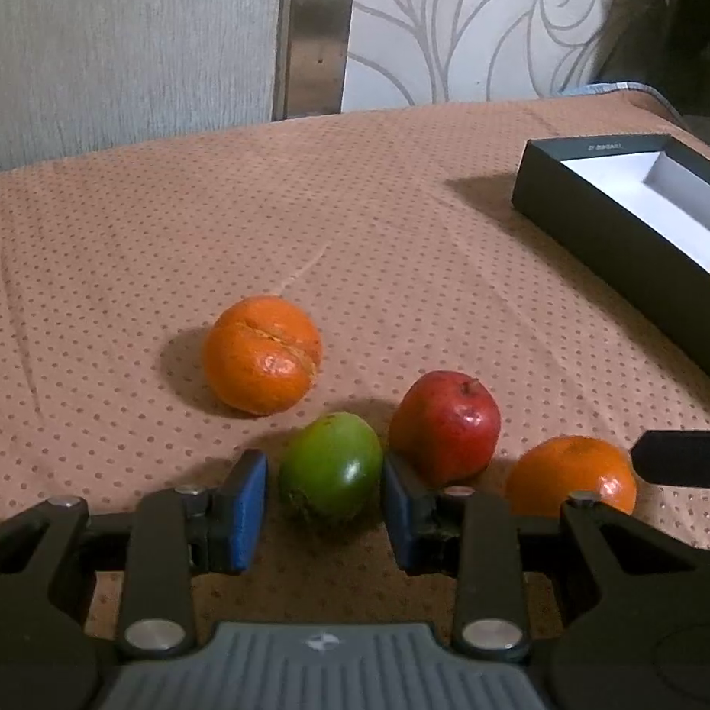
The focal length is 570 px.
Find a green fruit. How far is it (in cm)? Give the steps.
Pixel: (330, 467)
Edge pixels: (324, 525), (337, 411)
Size in the image = √((337 − 324)² + (525 − 411)²) = 115 px
True size ≈ 3.3 cm
Distance from the camera = focal length × true size ÷ size in the image = 570 × 3.3 ÷ 115 = 16.4 cm
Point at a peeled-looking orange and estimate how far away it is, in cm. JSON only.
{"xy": [262, 353], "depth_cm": 17.5}
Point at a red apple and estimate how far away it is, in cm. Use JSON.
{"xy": [443, 426], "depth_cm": 15.9}
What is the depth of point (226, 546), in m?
0.105
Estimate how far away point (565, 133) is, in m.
0.434
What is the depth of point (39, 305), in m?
0.219
